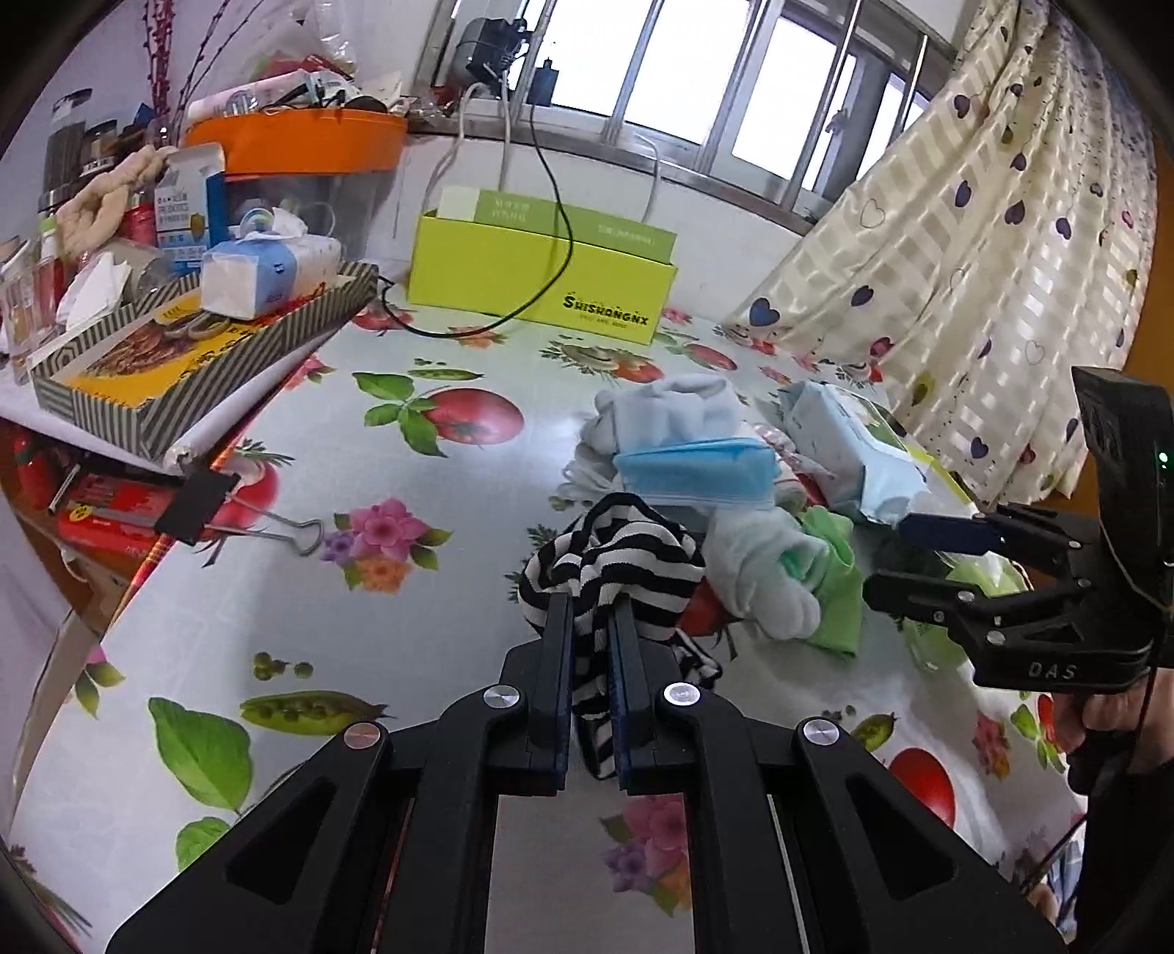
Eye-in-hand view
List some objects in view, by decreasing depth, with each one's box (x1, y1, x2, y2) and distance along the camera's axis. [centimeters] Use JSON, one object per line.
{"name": "yellow green cardboard box", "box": [408, 186, 677, 344], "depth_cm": 39.5}
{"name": "blue white tissue pack", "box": [779, 381, 927, 525], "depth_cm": 27.9}
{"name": "blue white tissue pack", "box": [200, 233, 342, 321], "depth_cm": 27.8}
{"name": "grey cloth", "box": [580, 373, 743, 456], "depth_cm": 24.2}
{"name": "green cloth", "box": [800, 506, 863, 655], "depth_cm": 22.8}
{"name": "blue face mask", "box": [614, 437, 778, 511], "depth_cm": 20.9}

